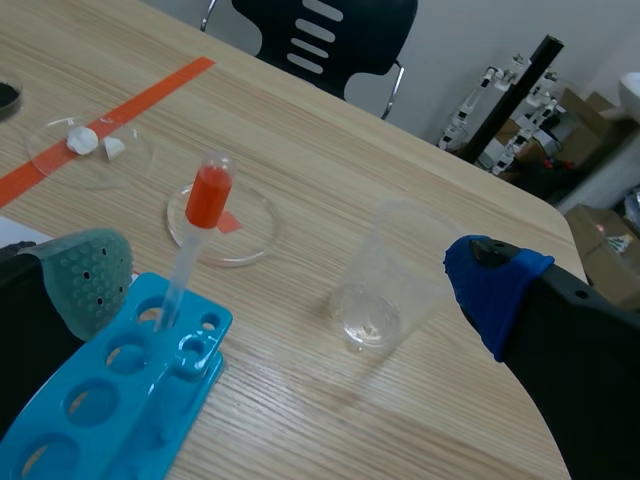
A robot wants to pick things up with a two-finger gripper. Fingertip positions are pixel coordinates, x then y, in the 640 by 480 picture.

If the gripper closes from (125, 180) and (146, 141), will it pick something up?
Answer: No

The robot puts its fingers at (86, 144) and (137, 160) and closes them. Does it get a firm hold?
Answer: No

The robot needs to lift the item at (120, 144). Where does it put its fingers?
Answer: [[100, 175], [123, 135]]

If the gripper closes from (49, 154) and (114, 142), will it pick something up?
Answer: No

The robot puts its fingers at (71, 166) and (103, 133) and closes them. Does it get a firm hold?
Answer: Yes

